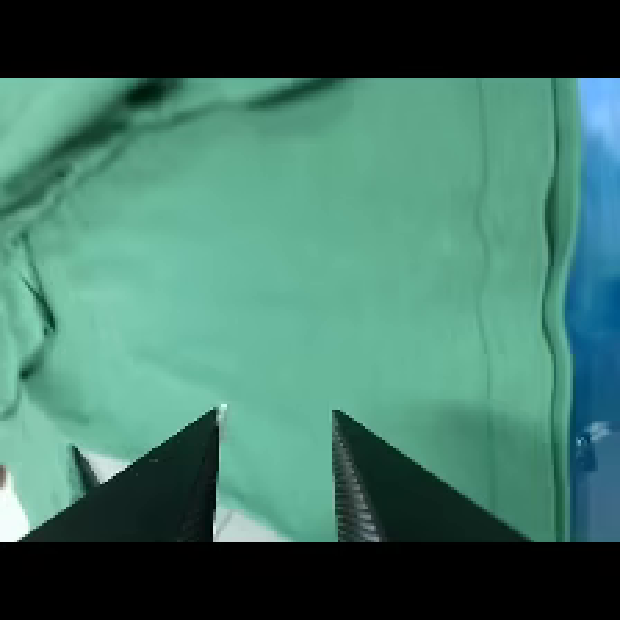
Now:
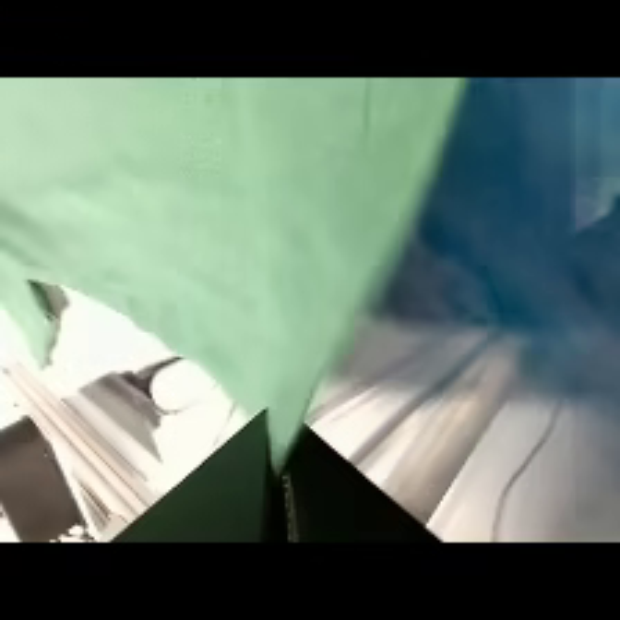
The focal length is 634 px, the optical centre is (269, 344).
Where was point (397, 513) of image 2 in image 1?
on the gripper
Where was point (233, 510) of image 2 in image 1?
on the gripper
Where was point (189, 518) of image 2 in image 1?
on the gripper
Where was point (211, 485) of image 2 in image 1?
on the gripper
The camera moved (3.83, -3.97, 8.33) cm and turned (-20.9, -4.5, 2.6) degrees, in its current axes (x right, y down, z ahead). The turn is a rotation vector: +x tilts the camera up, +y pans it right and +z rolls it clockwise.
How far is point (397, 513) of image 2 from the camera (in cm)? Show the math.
Same point in image 1: it moves with the camera, so can't triangulate
Estimated depth ≈ 13.2 cm
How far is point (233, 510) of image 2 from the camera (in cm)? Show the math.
Same point in image 1: it moves with the camera, so can't triangulate
Estimated depth ≈ 13.3 cm
